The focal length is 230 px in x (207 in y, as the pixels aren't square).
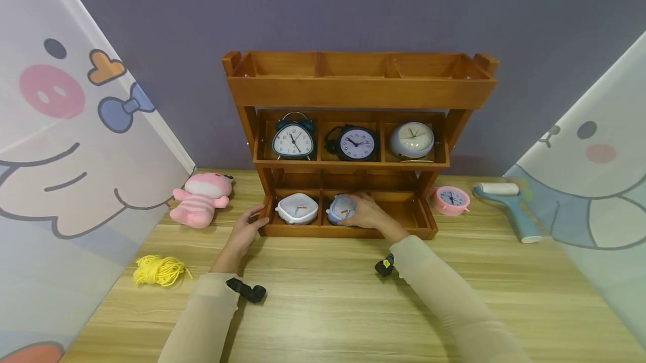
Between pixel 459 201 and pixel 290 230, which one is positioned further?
pixel 459 201

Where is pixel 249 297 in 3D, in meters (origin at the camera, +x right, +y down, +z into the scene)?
(-0.142, 0.241, 0.428)

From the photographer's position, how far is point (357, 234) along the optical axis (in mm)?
549

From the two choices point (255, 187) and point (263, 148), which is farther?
point (255, 187)

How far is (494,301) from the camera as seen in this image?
44.7 cm

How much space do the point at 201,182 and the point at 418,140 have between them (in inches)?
21.52

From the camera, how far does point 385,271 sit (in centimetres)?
46.3

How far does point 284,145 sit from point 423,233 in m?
0.39

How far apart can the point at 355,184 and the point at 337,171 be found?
0.265 ft

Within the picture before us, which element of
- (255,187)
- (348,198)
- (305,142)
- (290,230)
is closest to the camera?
(305,142)

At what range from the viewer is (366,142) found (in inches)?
19.06

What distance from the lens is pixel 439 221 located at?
0.60 m

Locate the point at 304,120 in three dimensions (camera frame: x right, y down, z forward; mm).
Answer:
(-43, -141, 474)

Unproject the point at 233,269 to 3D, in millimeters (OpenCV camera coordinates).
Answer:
(-177, 190, 441)

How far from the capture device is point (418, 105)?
0.36m

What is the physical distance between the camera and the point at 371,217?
47.3 centimetres

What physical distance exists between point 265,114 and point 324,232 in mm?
326

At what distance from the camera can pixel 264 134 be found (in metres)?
0.51

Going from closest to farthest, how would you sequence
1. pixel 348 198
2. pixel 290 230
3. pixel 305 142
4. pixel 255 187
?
pixel 305 142 < pixel 290 230 < pixel 348 198 < pixel 255 187

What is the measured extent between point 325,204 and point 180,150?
46.2 centimetres

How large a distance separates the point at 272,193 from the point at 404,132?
0.36 metres

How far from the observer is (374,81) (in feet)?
1.09

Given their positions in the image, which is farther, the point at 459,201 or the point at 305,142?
the point at 459,201
